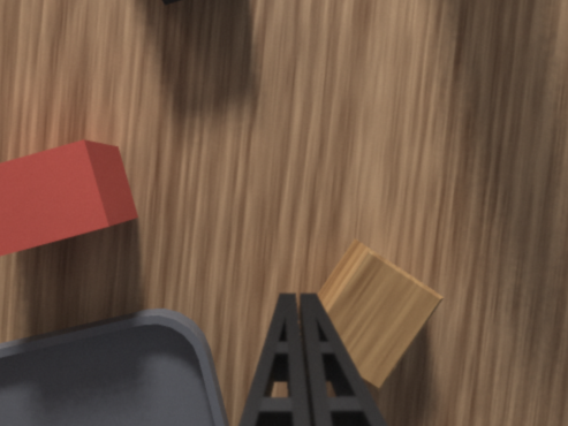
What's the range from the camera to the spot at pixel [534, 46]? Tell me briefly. I'd estimate 8.5 in.
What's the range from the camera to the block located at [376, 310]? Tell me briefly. I'd estimate 7.6 in.
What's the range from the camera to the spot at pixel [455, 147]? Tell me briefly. I'd estimate 8.6 in.
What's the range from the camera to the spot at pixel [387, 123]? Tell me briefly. I'd estimate 8.6 in.
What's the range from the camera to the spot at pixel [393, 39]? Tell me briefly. I'd estimate 8.5 in.
